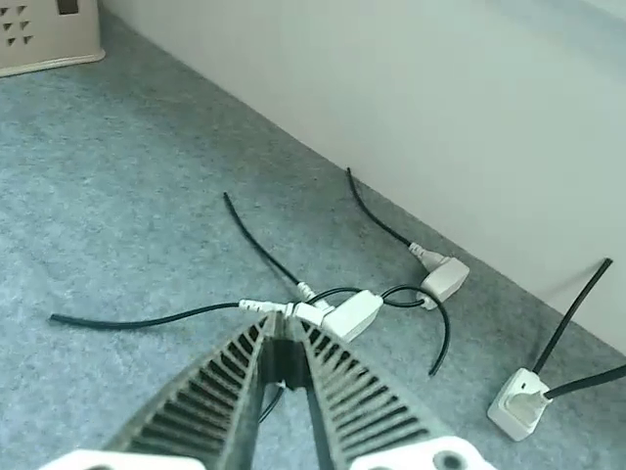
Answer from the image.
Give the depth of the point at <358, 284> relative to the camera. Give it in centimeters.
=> It's roughly 39.2cm from the lens.
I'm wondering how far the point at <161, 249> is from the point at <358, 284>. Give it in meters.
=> Around 0.169m, point to point.
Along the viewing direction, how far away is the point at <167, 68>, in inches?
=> I'd estimate 21.5in.
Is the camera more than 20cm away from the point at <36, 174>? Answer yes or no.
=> Yes.
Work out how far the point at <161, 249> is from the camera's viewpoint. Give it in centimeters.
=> About 36.3cm.
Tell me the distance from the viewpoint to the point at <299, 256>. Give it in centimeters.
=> Roughly 39.7cm from the viewpoint.
